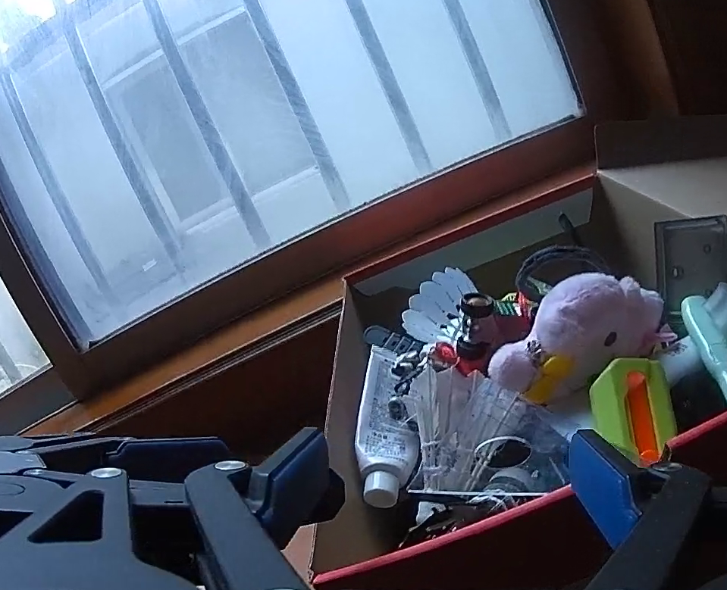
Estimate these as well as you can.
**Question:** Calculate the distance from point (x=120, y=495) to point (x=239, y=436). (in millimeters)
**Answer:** 472 millimetres

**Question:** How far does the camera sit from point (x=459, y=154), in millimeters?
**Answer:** 609 millimetres

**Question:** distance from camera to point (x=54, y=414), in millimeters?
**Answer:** 625 millimetres

